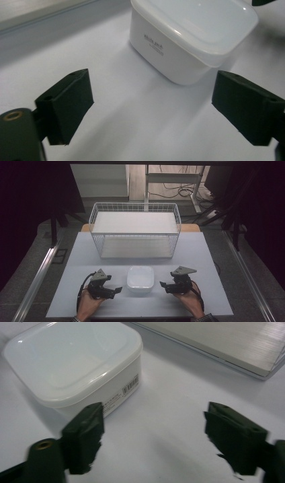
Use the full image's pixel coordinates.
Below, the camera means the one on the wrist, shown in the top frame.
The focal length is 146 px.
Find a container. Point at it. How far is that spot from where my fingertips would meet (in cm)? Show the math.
Where the fingertips would meet: at (155, 83), depth ≈ 11.2 cm
Container: at (188, 37), depth ≈ 11.8 cm
Forward = object depth − fingertip depth = 11.8 − 11.2 = 0.6 cm
Right of the fingertips ≈ 2.8 cm
Down from the fingertips ≈ -3.7 cm
Total distance = √(forward² + right² + down²) = √(0.6² + 2.8² + (-3.7)²) = 4.7 cm
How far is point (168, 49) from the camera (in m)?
0.141
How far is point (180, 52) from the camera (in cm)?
13.3
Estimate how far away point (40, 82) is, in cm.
14.3
